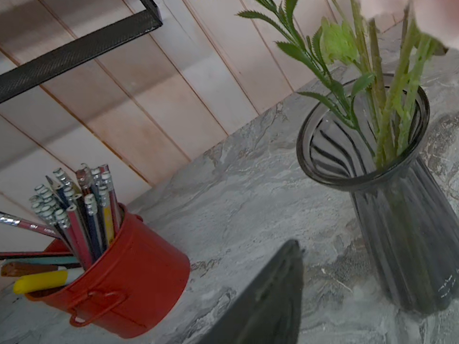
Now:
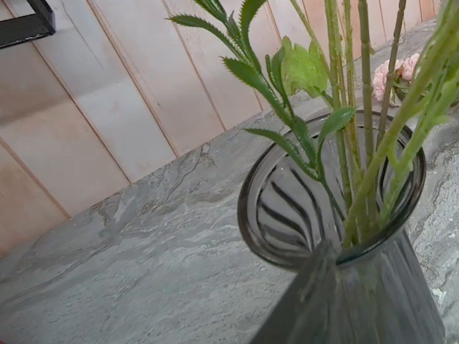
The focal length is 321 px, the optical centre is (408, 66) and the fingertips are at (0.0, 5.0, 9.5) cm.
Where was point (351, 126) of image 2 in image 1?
[376, 86]
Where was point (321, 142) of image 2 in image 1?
[353, 99]
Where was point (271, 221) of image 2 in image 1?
[321, 157]
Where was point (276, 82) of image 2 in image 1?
[316, 55]
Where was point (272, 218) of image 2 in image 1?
[321, 155]
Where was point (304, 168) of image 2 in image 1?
[343, 120]
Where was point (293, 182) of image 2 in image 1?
[336, 130]
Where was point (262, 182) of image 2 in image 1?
[313, 130]
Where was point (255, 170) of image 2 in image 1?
[306, 122]
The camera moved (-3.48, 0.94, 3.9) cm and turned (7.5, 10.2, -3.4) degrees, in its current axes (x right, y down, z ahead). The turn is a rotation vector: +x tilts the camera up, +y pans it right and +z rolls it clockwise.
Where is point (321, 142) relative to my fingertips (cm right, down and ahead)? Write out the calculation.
Same point in image 1: (353, 99)
Lens distortion: small
Without the rotation = (353, 99) rotated by (-7.5, -10.2, 3.4) degrees = (286, 140)
Shift in x = 286 − 321 = -35 px
Pixels from centre = 286 − 408 = -122 px
Depth = (focal length × move right − pixels from centre × move ahead) ÷ shift = (321 × (-3.48) − (-122) × 3.9) ÷ (-35) = (-1117.08 − (-475.8)) ÷ (-35) = -641.28 ÷ (-35) = 18.3 cm
Right of the camera ≈ -4.9 cm
Down from the camera ≈ 4.1 cm
From the fingertips = (right, down, depth) − fingertips = (-4.9, 4.1, 18.3) − (0.0, 5.0, 9.5) = (-4.9, -0.9, 8.8) cm
Is that point where the fingertips would close? no
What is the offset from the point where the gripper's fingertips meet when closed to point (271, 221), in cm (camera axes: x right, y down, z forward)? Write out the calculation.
Same point in image 1: (321, 157)
Lens distortion: small
Without the rotation = (321, 157) rotated by (-7.5, -10.2, 3.4) degrees = (242, 205)
Shift in x = 242 − 271 = -29 px
Pixels from centre = 242 − 408 = -166 px
Depth = (focal length × move right − pixels from centre × move ahead) ÷ shift = (321 × (-3.48) − (-166) × 3.9) ÷ (-29) = (-1117.08 − (-647.4)) ÷ (-29) = -469.68 ÷ (-29) = 16.2 cm
Right of the camera ≈ -6.9 cm
Down from the camera ≈ 7.4 cm
From the fingertips = (right, down, depth) − fingertips = (-6.9, 7.4, 16.2) − (0.0, 5.0, 9.5) = (-6.9, 2.4, 6.7) cm
Is that point where the fingertips would close? no
